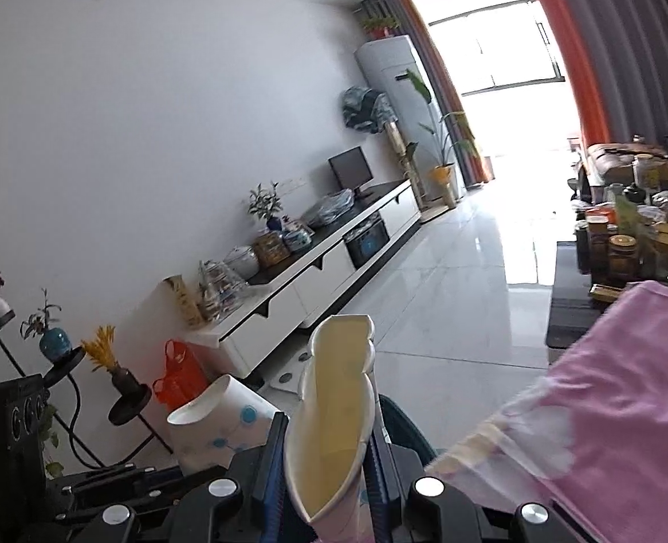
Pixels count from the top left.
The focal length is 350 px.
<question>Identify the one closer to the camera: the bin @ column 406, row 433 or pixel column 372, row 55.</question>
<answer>the bin @ column 406, row 433</answer>
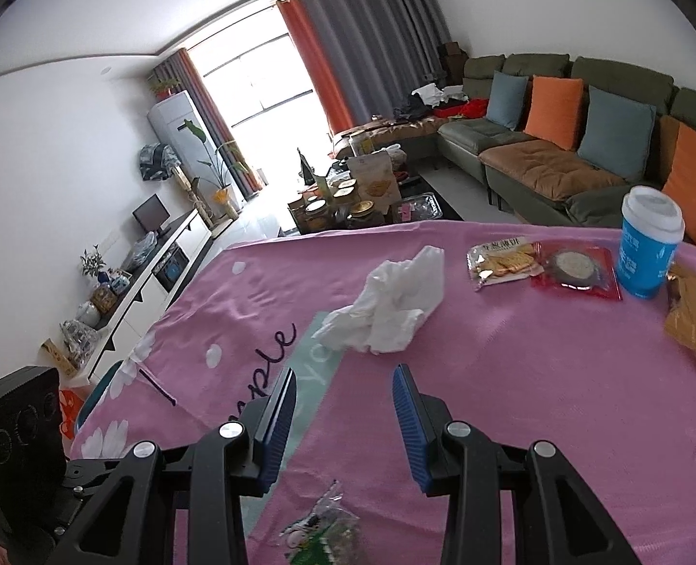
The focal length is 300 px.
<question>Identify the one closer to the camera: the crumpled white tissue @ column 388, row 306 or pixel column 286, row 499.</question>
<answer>pixel column 286, row 499</answer>
